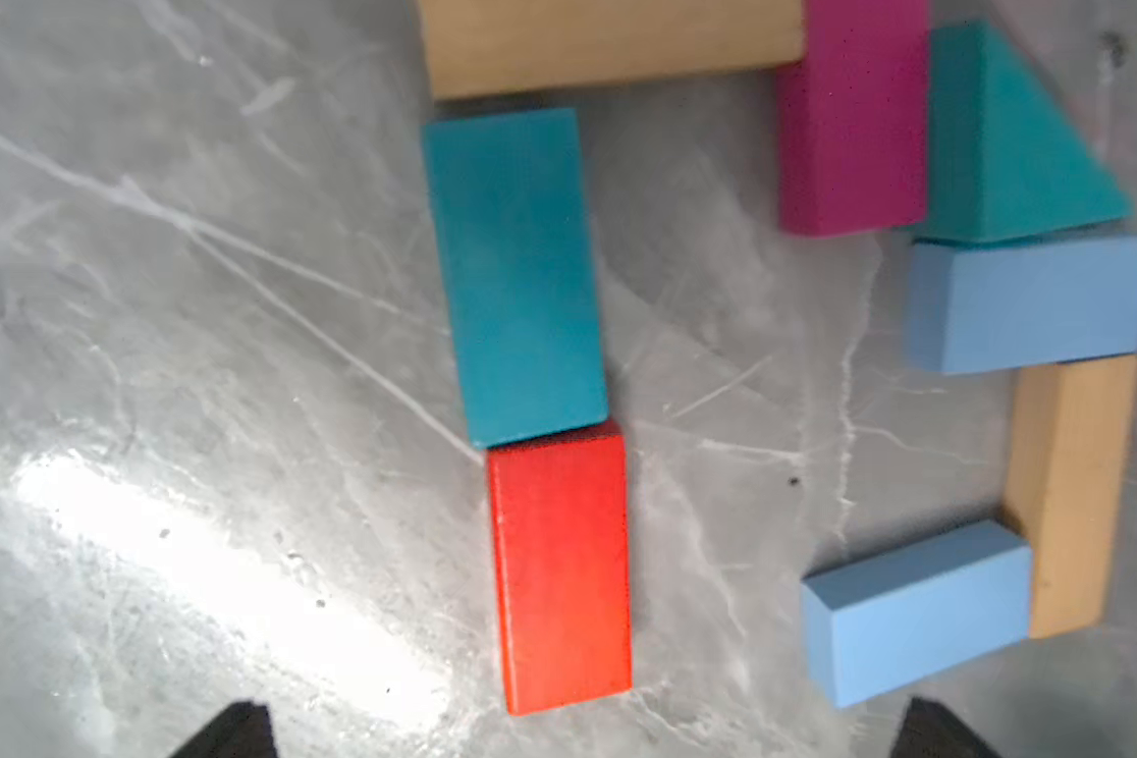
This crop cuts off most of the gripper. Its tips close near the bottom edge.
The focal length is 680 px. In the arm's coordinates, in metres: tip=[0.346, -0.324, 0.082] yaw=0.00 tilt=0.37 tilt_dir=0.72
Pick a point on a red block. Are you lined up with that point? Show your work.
Red block: pixel (558, 483)
Going straight down, the gripper lands at: (533, 541)
Gap right in the picture ≈ 0.006 m
Gap up in the picture ≈ 0.012 m
Picture right, in the arm's axes = (cos(yaw), sin(yaw)) = (cos(0.00), sin(0.00)) = (1.000, 0.000)
Picture up, in the arm's axes = (-sin(yaw), cos(yaw)) = (0.000, 1.000)
Move = gap right * picture right + gap up * picture up = 0.006 * (1.000, 0.000) + 0.012 * (0.000, 1.000) = (0.006, 0.012) m
New position = tip + move = (0.346, -0.324) + (0.006, 0.012) = (0.352, -0.312) m
Length of the move = sqrt(0.006^2 + 0.012^2) = 0.013 m
Lined up (within 0.02 m)? 0.013 < 0.02, so yes
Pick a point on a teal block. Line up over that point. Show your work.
Teal block: pixel (503, 164)
Going straight down, the gripper lands at: (533, 541)
Gap right in the picture ≈ -0.004 m
Gap up in the picture ≈ 0.074 m
Picture right, in the arm's axes = (cos(yaw), sin(yaw)) = (cos(0.00), sin(0.00)) = (1.000, 0.000)
Picture up, in the arm's axes = (-sin(yaw), cos(yaw)) = (0.000, 1.000)
Move = gap right * picture right + gap up * picture up = -0.004 * (1.000, 0.000) + 0.074 * (0.000, 1.000) = (-0.004, 0.074) m
New position = tip + move = (0.346, -0.324) + (-0.004, 0.074) = (0.342, -0.250) m
Length of the move = sqrt((-0.004)^2 + 0.074^2) = 0.074 m
Already lined up (within 0.02 m)? 0.074 >= 0.02, so no
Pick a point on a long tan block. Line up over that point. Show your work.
Long tan block: pixel (544, 11)
Going straight down, the gripper lands at: (533, 541)
Gap right in the picture ≈ 0.005 m
Gap up in the picture ≈ 0.099 m
Picture right, in the arm's axes = (cos(yaw), sin(yaw)) = (cos(0.00), sin(0.00)) = (1.000, 0.000)
Picture up, in the arm's axes = (-sin(yaw), cos(yaw)) = (0.000, 1.000)
Move = gap right * picture right + gap up * picture up = 0.005 * (1.000, 0.000) + 0.099 * (0.000, 1.000) = (0.005, 0.099) m
New position = tip + move = (0.346, -0.324) + (0.005, 0.099) = (0.351, -0.225) m
Length of the move = sqrt(0.005^2 + 0.099^2) = 0.099 m
Already lined up (within 0.02 m)? 0.099 >= 0.02, so no
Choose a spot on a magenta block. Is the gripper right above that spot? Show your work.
Magenta block: pixel (857, 88)
Going straight down, the gripper lands at: (533, 541)
Gap right in the picture ≈ 0.070 m
Gap up in the picture ≈ 0.088 m
Picture right, in the arm's axes = (cos(yaw), sin(yaw)) = (cos(0.00), sin(0.00)) = (1.000, 0.000)
Picture up, in the arm's axes = (-sin(yaw), cos(yaw)) = (0.000, 1.000)
Move = gap right * picture right + gap up * picture up = 0.070 * (1.000, 0.000) + 0.088 * (0.000, 1.000) = (0.070, 0.088) m
New position = tip + move = (0.346, -0.324) + (0.070, 0.088) = (0.416, -0.236) m
Length of the move = sqrt(0.070^2 + 0.088^2) = 0.112 m
Lined up (within 0.02 m)? 0.112 >= 0.02, so no
